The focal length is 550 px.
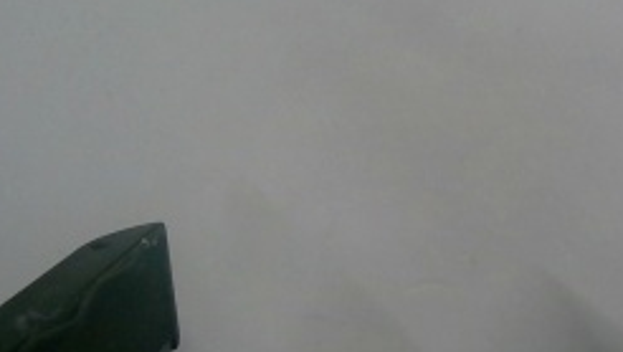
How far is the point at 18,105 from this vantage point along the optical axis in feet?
0.55

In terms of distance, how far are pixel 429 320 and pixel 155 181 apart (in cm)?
7.8

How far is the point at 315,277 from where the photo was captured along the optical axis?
0.13 metres

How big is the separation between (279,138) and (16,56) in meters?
0.08

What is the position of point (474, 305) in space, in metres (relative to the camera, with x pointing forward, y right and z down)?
(0.122, 0.038, 0.030)

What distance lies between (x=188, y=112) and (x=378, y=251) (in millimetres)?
66

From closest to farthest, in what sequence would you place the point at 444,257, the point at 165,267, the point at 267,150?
the point at 165,267, the point at 444,257, the point at 267,150

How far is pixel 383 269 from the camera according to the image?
12.9 cm

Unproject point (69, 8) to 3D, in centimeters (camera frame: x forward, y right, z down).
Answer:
(18.2, -7.2, -5.0)

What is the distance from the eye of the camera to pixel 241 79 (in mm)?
161

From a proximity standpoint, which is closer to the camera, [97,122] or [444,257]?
[444,257]

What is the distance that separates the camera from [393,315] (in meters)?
0.12

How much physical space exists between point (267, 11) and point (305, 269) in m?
0.08

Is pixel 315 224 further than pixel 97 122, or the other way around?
pixel 97 122

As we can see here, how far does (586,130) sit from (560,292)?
46mm

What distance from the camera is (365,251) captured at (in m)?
0.13

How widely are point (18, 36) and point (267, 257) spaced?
0.10m

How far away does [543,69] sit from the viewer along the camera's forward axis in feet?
0.49

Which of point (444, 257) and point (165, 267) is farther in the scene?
point (444, 257)

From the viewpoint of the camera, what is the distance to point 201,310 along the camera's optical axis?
131 millimetres

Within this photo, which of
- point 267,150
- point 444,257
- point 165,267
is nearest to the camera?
point 165,267

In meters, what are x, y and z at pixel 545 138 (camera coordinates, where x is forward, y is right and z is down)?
(0.140, 0.062, -0.010)

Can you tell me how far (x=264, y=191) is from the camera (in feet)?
0.47
